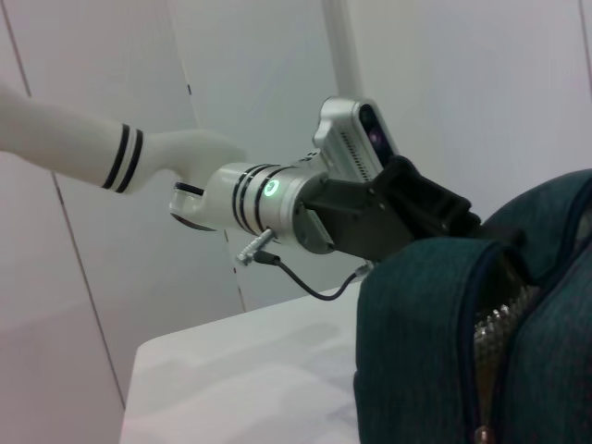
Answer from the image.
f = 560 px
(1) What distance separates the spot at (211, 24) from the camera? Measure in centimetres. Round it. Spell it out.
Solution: One hundred thirty-eight centimetres
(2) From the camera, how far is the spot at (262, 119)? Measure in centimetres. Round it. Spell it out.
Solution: One hundred forty-five centimetres
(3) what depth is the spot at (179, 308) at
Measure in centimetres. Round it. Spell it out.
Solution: One hundred sixty centimetres
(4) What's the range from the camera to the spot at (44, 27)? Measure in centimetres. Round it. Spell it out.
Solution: One hundred thirty-six centimetres
